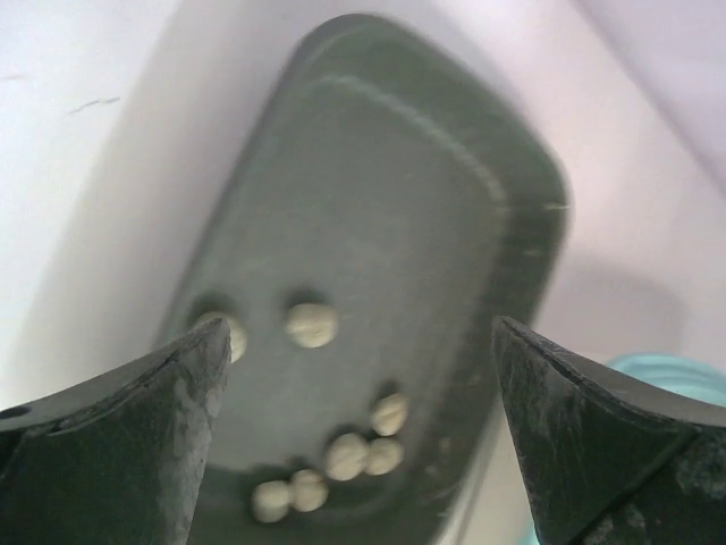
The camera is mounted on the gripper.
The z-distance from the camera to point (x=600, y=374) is 9.4 cm.
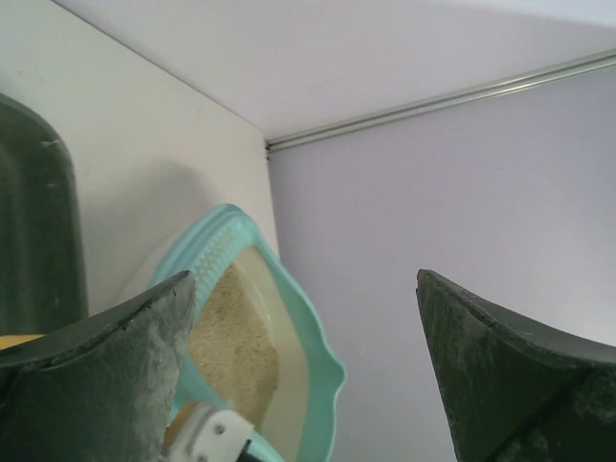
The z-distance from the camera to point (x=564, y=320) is 82.9 cm.
